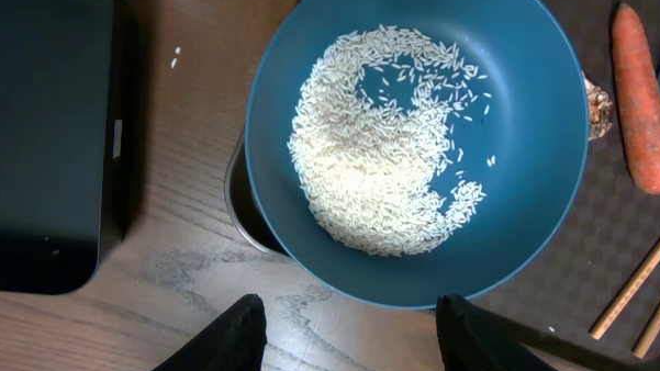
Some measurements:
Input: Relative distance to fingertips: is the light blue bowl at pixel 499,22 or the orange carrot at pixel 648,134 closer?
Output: The light blue bowl
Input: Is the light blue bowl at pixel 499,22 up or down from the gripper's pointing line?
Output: Up
